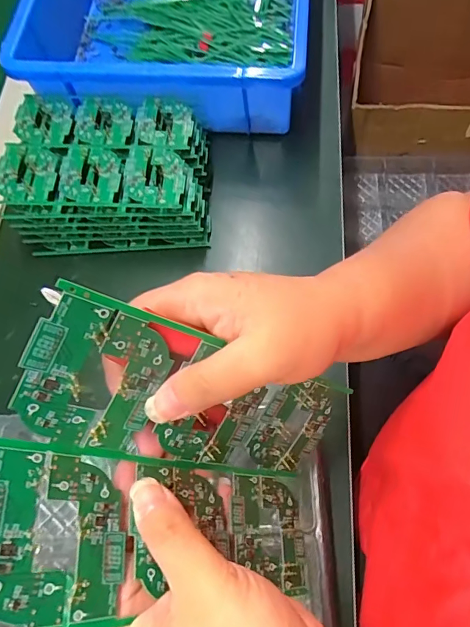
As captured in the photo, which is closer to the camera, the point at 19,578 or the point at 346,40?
the point at 19,578

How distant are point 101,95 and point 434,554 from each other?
492mm

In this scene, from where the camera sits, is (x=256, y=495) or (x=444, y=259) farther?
(x=444, y=259)

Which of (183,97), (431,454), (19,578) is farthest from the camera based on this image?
(183,97)

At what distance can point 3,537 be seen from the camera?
0.154m

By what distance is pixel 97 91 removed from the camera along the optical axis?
1.574 ft

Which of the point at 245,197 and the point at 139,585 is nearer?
the point at 139,585

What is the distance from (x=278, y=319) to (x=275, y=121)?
14.80 inches

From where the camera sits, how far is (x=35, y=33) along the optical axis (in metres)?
0.519

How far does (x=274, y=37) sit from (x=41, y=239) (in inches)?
13.83

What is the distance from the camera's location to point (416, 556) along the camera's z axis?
0.702 feet

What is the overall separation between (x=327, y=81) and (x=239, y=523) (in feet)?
1.637

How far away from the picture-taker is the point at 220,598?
153mm

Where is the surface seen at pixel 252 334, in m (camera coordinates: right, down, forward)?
(0.008, 0.010, 0.184)

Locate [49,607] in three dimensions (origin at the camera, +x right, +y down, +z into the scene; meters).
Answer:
(-0.065, 0.105, 0.150)

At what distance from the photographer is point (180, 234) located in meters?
0.440

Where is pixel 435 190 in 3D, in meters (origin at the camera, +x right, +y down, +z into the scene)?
(0.379, -0.223, 0.808)

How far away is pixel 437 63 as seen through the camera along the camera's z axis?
3.370 feet

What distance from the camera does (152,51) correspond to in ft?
1.829

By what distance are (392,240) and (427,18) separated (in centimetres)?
88.6

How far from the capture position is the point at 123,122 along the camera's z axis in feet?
1.511

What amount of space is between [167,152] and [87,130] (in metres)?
0.084

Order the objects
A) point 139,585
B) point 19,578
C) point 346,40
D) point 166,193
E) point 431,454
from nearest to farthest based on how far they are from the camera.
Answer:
point 19,578, point 139,585, point 431,454, point 166,193, point 346,40
